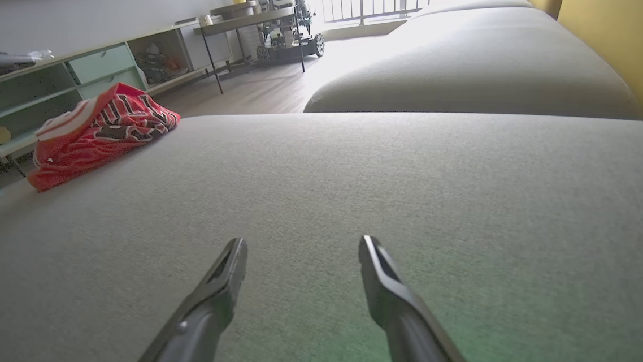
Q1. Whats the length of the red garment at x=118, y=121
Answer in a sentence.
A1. Physically, the red garment at x=118, y=121 is about 7.1 inches in length.

